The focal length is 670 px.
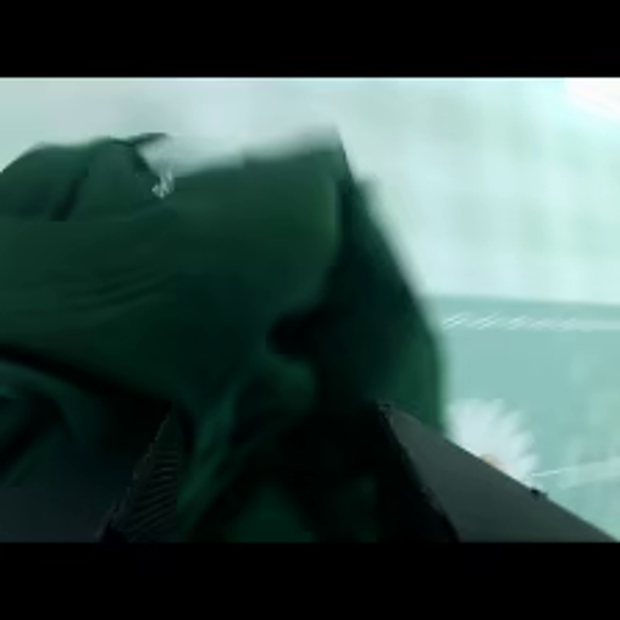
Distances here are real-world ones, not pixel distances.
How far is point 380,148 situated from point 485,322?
0.480 ft

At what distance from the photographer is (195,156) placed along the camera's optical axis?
1.192ft

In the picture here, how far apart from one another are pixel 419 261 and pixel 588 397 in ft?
0.682

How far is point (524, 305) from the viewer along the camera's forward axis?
1.670ft

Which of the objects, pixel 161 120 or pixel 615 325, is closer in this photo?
pixel 161 120

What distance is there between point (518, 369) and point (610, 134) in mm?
272

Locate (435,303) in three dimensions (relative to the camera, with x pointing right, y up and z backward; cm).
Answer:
(10.0, 1.2, -45.4)

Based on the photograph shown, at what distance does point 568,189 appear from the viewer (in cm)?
56.4

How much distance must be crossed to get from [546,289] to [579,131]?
6.35 inches

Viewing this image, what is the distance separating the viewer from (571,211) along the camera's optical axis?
56.4 cm

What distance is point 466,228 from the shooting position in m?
0.485

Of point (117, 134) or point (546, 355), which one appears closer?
point (117, 134)

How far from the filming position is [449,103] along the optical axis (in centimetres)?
49.9

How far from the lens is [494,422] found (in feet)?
1.547

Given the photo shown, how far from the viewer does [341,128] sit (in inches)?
16.98

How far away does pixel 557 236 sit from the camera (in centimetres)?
54.7

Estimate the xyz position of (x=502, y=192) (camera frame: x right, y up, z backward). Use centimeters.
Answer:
(16.4, 9.9, -51.1)

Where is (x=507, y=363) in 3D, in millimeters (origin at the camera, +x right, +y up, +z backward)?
(160, -32, -488)

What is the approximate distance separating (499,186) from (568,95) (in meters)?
0.139

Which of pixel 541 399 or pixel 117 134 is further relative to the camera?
pixel 541 399

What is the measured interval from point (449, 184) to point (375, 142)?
0.236ft
